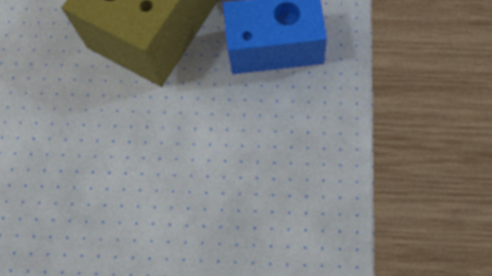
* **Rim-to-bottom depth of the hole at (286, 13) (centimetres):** 1.6cm
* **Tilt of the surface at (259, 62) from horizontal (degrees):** 90 deg
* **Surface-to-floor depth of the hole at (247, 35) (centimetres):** 0.7cm
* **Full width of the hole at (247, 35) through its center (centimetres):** 0.7cm
